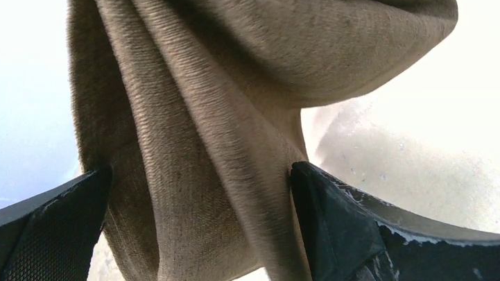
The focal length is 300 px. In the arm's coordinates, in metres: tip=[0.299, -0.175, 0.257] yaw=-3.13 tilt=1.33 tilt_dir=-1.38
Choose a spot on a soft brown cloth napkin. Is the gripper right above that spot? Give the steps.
Soft brown cloth napkin: pixel (193, 215)
Going straight down, the gripper lands at: (341, 216)
Offset right in the picture ≈ 0.011 m (measured parallel to the ground, though from here the point appears left of the landing spot)
Offset up in the picture ≈ -0.026 m
Picture right, in the arm's axes = (cos(yaw), sin(yaw)) = (cos(-3.13), sin(-3.13)) = (-1.000, -0.012)
Picture up, in the arm's axes = (-sin(yaw), cos(yaw)) = (0.012, -1.000)
Move = offset right * picture right + offset up * picture up = 0.011 * (-1.000, -0.012) + (-0.026) * (0.012, -1.000) = (-0.011, 0.026) m
Target = tip + move = (0.299, -0.175) + (-0.011, 0.026) = (0.288, -0.149) m
Length of the move = sqrt((-0.011)^2 + 0.026^2) = 0.028 m
Lined up (within 0.02 m)? 0.028 >= 0.02, so no
